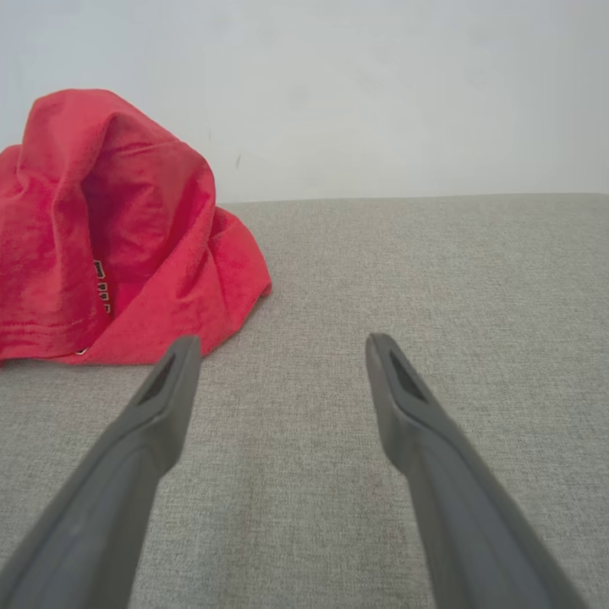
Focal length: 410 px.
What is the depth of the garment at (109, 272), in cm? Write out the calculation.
Physical size ≈ 13.5 cm
Edge pixels: (70, 363), (170, 133)
Size in the image = √((170 - 70)² + (363 - 133)²) = 251 px
Distance from the camera = focal length × physical size / size in the image = 410 × 13.5 / 251 = 22.1 cm
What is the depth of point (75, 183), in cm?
19.2
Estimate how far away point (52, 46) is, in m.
0.498
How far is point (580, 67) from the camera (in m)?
0.468
